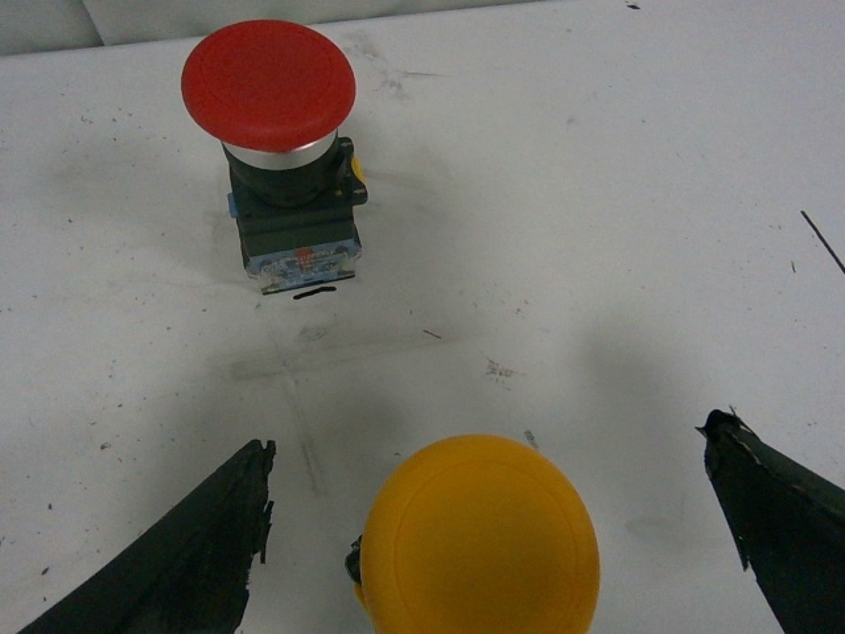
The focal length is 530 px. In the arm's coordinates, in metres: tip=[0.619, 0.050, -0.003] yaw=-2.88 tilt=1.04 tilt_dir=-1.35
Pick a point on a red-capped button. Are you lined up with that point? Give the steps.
Red-capped button: at (268, 81)
Where the gripper would land if lowered vertically: (464, 441)
Gap right in the image ~ -0.047 m
Gap up in the image ~ 0.080 m
Image right, in the arm's axes = (cos(yaw), sin(yaw)) = (cos(-2.88), sin(-2.88)) = (-0.966, -0.259)
Image up, in the arm's axes = (-sin(yaw), cos(yaw)) = (0.259, -0.966)
Move = gap right * image right + gap up * image up = -0.047 * (-0.966, -0.259) + 0.080 * (0.259, -0.966) = (0.066, -0.065) m
Goal = tip + move = (0.619, 0.050) + (0.066, -0.065) = (0.685, -0.015) m
Distance to move = sqrt(0.066**2 + (-0.065)**2) = 0.093 m
Lined up (within 0.02 m)? 0.093 >= 0.02, so no
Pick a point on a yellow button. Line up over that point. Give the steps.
Yellow button: at (477, 536)
Where the gripper would land if lowered vertically: (464, 441)
Gap right in the image ~ -0.001 m
Gap up in the image ~ -0.018 m
Image right, in the arm's axes = (cos(yaw), sin(yaw)) = (cos(-2.88), sin(-2.88)) = (-0.966, -0.259)
Image up, in the arm's axes = (-sin(yaw), cos(yaw)) = (0.259, -0.966)
Move = gap right * image right + gap up * image up = -0.001 * (-0.966, -0.259) + (-0.018) * (0.259, -0.966) = (-0.004, 0.018) m
Goal = tip + move = (0.619, 0.050) + (-0.004, 0.018) = (0.615, 0.068) m
Distance to move = sqrt((-0.004)**2 + 0.018**2) = 0.018 m
Lined up before moving (within 0.02 m)? 0.018 < 0.02, so yes
